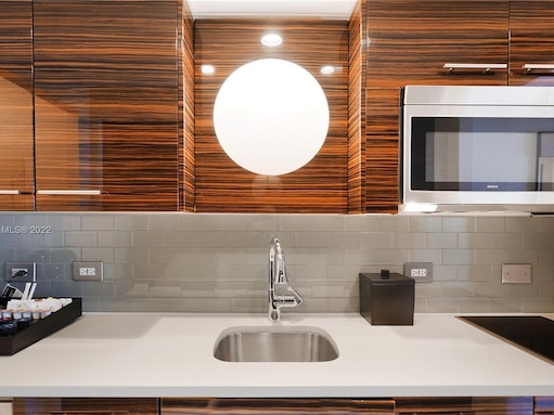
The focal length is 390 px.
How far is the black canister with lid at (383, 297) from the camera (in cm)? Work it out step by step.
Edges: (358, 297), (415, 297)
Real size ~ 22.6 cm
Size in pixels = 415 - 358 = 57 px
Depth = focal length * real size / size in pixels = 390 * 22.6 / 57 = 154.6 cm
